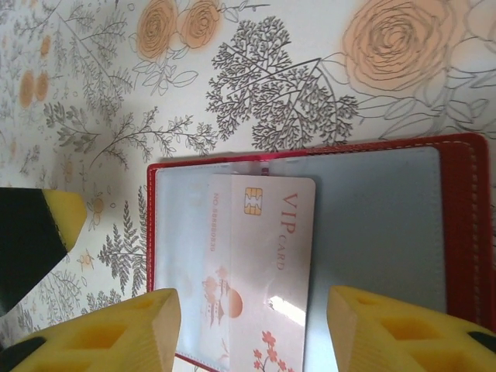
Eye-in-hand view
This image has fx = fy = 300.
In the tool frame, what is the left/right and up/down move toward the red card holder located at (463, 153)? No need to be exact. Go 7 cm right and 4 cm up.
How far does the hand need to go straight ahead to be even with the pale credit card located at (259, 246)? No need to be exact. 4 cm along the approach axis.
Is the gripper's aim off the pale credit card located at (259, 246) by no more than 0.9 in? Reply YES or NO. YES
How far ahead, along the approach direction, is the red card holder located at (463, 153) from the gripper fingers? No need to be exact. 2 cm.
